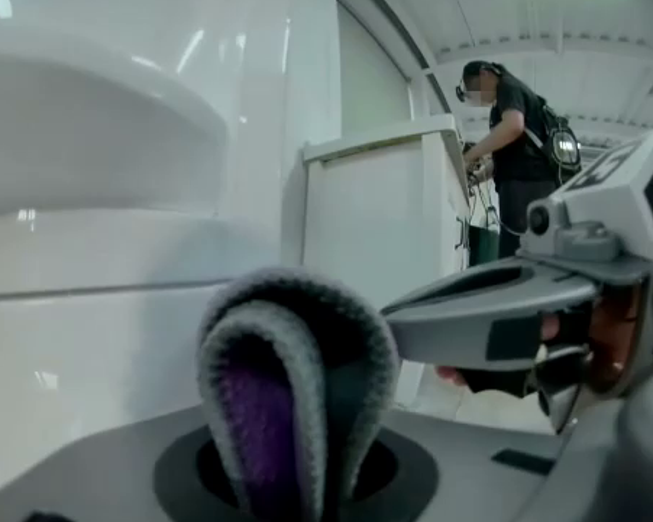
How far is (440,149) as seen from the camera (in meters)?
0.516

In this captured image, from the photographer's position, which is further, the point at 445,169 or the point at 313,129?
the point at 313,129

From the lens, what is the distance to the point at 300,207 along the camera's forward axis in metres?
0.777

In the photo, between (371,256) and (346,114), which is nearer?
(371,256)

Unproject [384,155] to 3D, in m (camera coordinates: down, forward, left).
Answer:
(-0.308, 0.617, -0.173)

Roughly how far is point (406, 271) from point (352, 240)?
18.8cm

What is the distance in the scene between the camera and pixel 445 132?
1.668 ft

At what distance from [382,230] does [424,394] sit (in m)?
0.514

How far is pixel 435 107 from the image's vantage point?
2748 millimetres

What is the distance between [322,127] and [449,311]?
3.139 ft

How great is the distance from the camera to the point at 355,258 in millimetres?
679

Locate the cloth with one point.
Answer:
(291, 385)

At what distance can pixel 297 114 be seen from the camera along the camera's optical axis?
0.749 m

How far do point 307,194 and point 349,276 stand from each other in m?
0.334

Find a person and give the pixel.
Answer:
[511, 132]

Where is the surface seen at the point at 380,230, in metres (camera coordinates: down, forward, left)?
(-0.088, 0.634, -0.155)

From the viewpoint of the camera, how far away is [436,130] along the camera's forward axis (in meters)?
0.512

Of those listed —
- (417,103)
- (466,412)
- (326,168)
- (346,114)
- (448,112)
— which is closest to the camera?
(466,412)

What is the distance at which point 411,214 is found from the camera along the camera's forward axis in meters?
0.578
